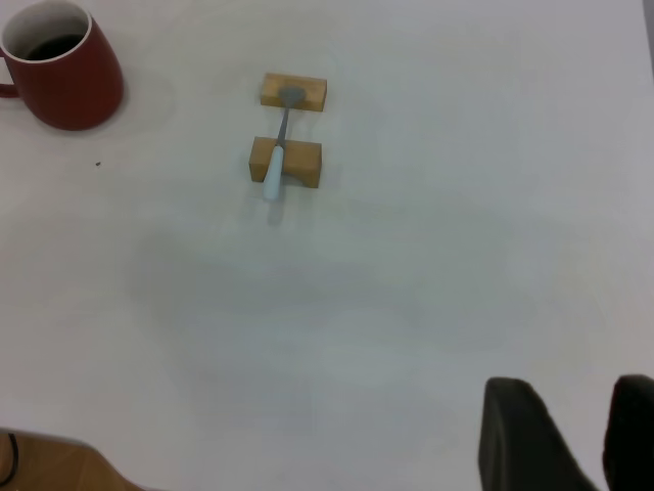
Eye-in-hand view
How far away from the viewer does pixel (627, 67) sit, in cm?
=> 63.4 cm.
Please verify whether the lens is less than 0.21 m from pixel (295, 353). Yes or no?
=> no
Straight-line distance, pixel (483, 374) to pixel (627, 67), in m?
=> It comes to 0.371 m.
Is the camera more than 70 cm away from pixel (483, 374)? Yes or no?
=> no
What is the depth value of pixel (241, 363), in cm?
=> I'd say 48.2 cm.
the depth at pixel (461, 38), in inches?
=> Pixel (461, 38) sits about 25.7 in away.
